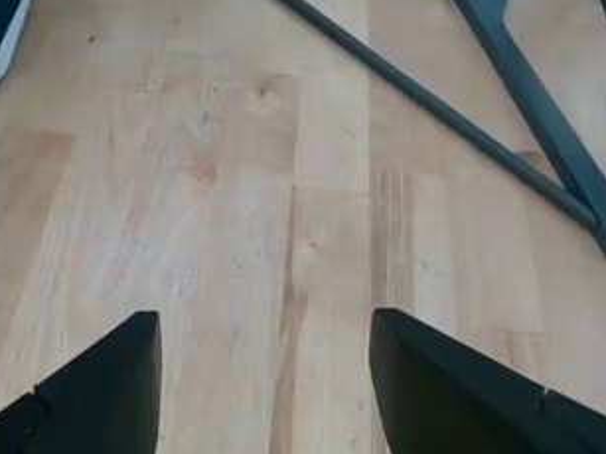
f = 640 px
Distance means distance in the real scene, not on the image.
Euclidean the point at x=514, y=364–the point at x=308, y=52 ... 25.2 cm
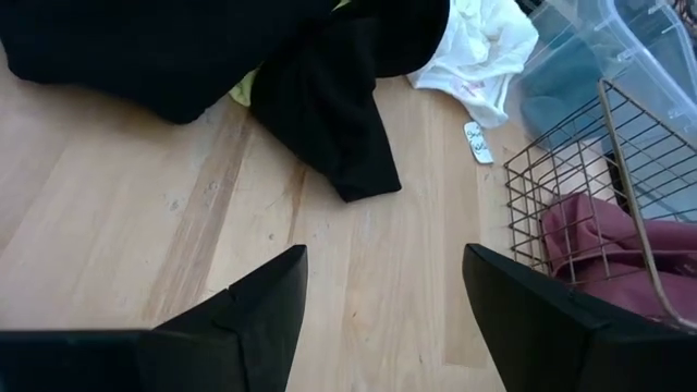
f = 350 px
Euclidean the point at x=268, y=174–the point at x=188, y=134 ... 5.9 cm
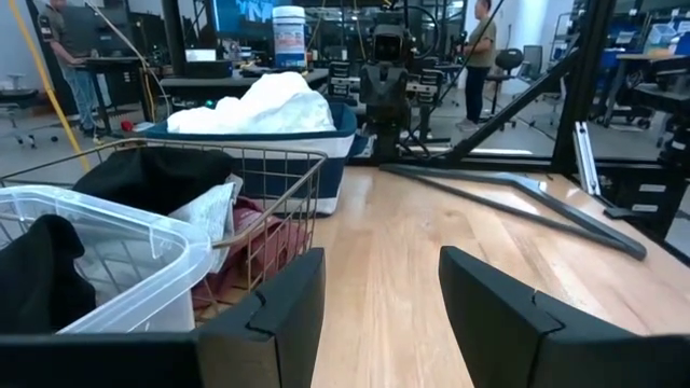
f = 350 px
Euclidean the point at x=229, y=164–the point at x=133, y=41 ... 476.4 cm
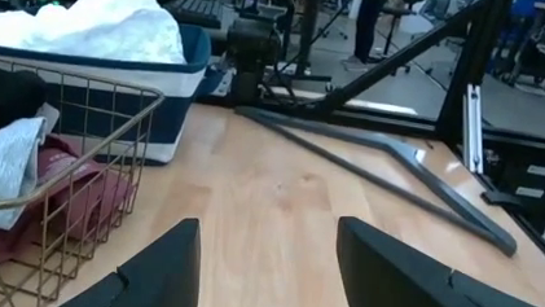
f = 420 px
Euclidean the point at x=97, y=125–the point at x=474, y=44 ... 59.5 cm
